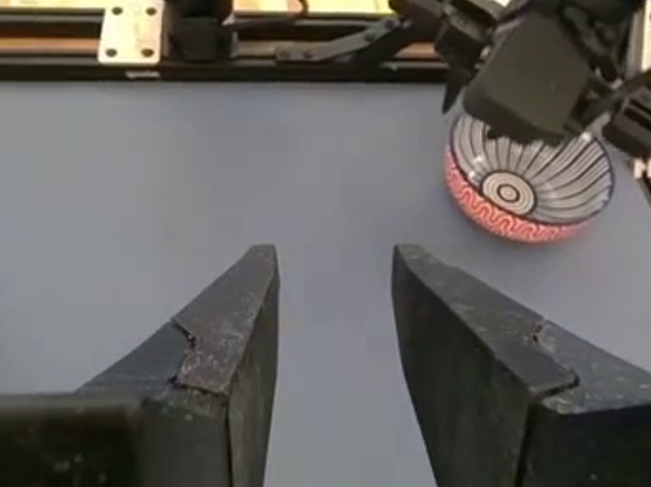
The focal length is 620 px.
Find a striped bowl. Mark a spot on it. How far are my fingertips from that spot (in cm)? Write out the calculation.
Where the fingertips would meet: at (336, 273), depth: about 11.0 cm
Striped bowl: at (530, 189), depth: about 46.0 cm
Forward = object depth - fingertip depth = 46.0 - 11.0 = 35.0 cm
Right of the fingertips: about 17.7 cm
Down from the fingertips: about -0.1 cm
Straight-line distance = sqrt(forward^2 + right^2 + down^2) = sqrt(35.0^2 + 17.7^2 + (-0.1)^2) = 39.2 cm
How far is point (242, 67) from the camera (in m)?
0.505
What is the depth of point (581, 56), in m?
0.301
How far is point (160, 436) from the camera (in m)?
0.037
